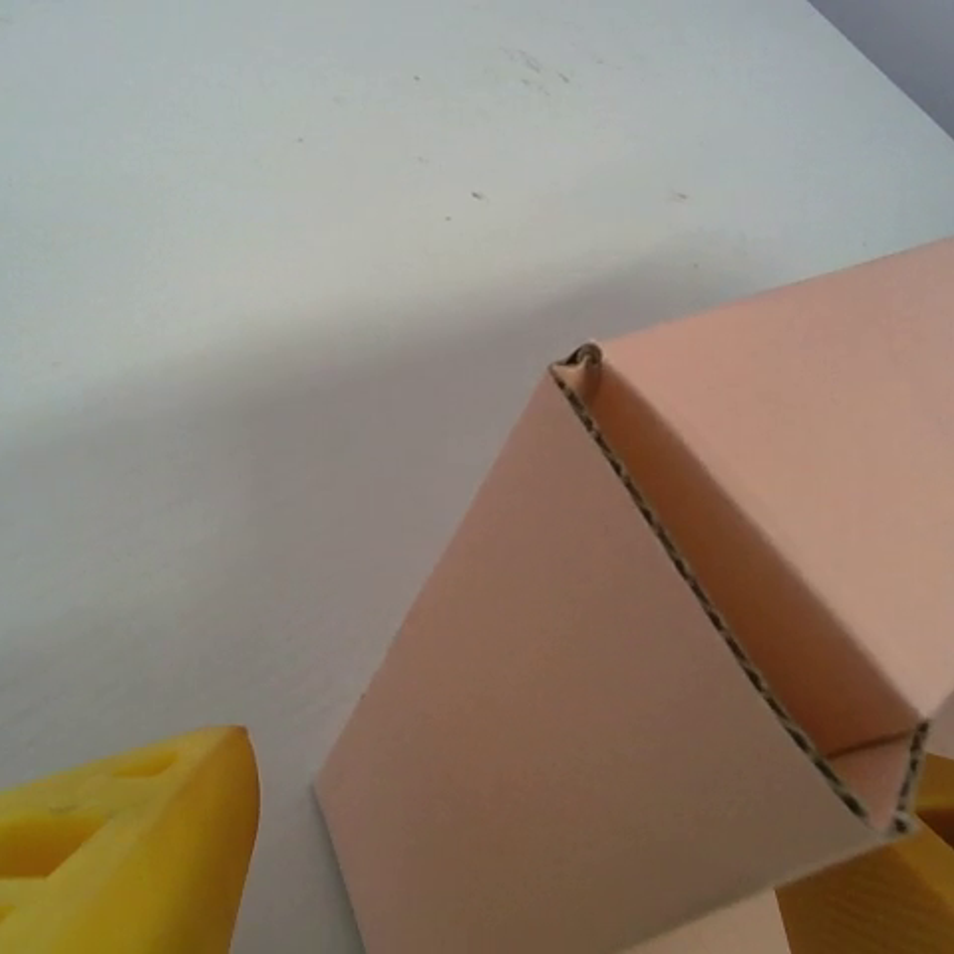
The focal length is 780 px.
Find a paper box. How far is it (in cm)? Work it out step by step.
Position in the image: (760, 521)
Endpoints: (502, 451), (928, 715)
Size in pixels = √((928 - 502)² + (715 - 451)²) = 501 px
True size ≈ 3.8 cm
Depth = focal length · true size / size in pixels = 780 · 3.8 / 501 = 5.9 cm
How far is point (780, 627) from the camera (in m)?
0.06
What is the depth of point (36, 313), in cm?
15.6
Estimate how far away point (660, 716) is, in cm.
5.9
